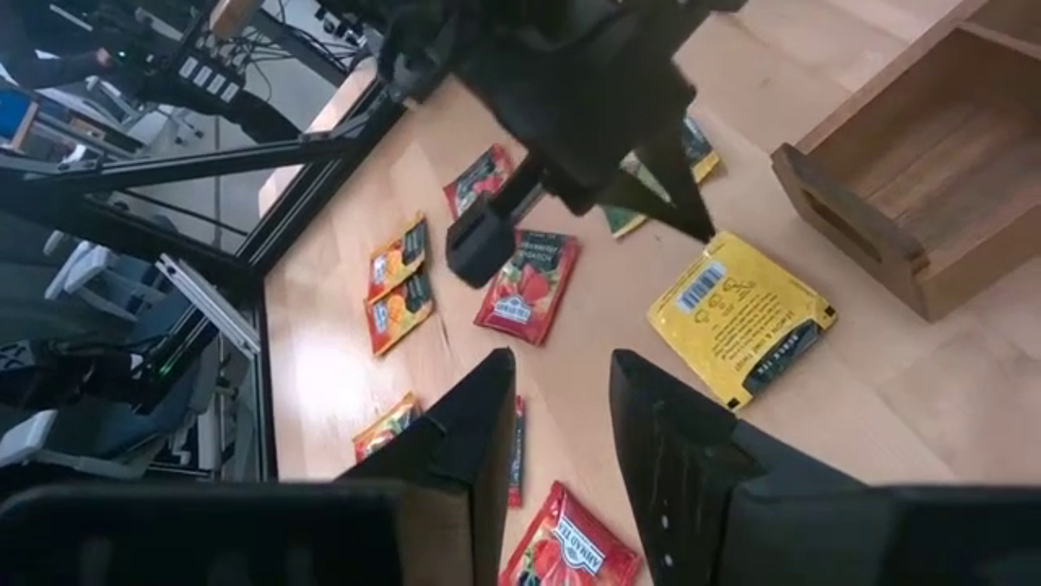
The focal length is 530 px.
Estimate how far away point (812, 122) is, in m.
0.275
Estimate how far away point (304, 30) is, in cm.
171.8
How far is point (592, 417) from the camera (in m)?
0.297
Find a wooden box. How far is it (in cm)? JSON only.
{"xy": [908, 178], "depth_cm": 23.1}
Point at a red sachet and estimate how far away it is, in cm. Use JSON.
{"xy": [526, 290], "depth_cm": 35.8}
